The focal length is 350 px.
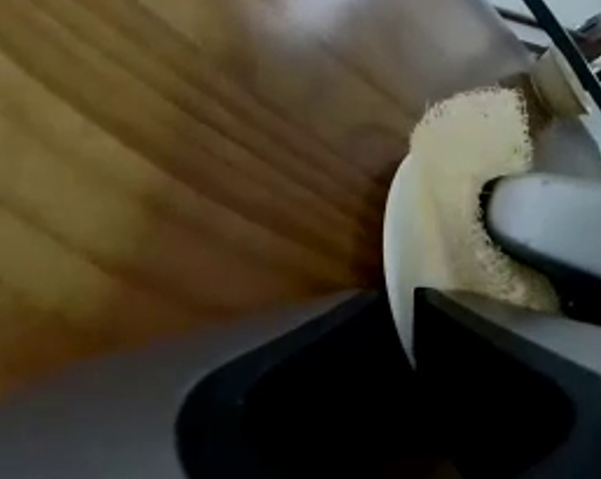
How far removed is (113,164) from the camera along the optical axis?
0.317 ft

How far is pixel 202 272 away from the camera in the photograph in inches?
4.13

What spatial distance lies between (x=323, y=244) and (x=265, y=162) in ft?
0.116

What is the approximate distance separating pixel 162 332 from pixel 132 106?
64 mm

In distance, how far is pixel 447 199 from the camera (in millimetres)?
104

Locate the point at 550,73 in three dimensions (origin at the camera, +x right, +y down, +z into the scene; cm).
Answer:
(31.6, -19.8, 34.0)

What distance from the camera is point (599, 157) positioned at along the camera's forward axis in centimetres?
53.2

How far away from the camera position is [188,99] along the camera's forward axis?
0.112 metres

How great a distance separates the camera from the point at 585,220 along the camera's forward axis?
0.074 metres

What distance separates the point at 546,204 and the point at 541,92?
41.5 centimetres

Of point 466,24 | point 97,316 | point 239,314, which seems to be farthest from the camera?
point 466,24

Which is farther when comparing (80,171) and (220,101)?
(220,101)

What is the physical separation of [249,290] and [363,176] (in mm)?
70

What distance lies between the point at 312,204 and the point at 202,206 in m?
0.040

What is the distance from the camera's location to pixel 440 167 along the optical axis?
4.12 inches

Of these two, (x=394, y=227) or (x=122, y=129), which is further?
(x=394, y=227)

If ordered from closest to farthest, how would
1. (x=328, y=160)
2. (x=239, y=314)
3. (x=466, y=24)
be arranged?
(x=239, y=314) → (x=328, y=160) → (x=466, y=24)

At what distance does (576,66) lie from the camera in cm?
50.4

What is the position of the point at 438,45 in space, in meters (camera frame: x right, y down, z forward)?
(0.105, -0.150, 0.233)

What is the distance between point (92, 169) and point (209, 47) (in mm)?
61

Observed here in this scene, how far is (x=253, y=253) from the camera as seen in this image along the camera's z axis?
0.376 ft

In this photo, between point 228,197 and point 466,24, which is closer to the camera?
point 228,197

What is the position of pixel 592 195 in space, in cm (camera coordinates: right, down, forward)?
(7.5, -0.7, 7.2)
